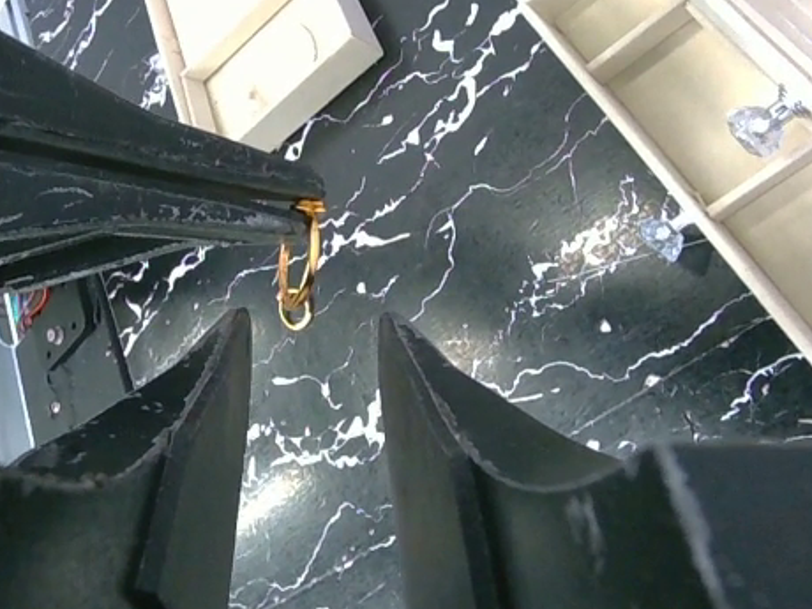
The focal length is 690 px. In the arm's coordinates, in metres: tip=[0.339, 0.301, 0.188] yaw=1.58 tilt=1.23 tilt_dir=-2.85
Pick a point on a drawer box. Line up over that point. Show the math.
Drawer box: pixel (265, 36)
Going straight down, the gripper lands at: (590, 365)
Gap right in the image ≈ -0.176 m
Gap up in the image ≈ 0.215 m
Image right, in the arm's axes = (cos(yaw), sin(yaw)) = (cos(1.58), sin(1.58)) = (-0.009, 1.000)
Image up, in the arm's axes = (-sin(yaw), cos(yaw)) = (-1.000, -0.009)
Move = gap right × image right + gap up × image up = -0.176 × (-0.009, 1.000) + 0.215 × (-1.000, -0.009) = (-0.213, -0.178) m
Target = tip + move = (0.339, 0.301) + (-0.213, -0.178) = (0.126, 0.123) m
Distance to move = √((-0.213)² + (-0.178)²) = 0.278 m
Lined up before moving (within 0.02 m)? 0.278 ≥ 0.02, so no
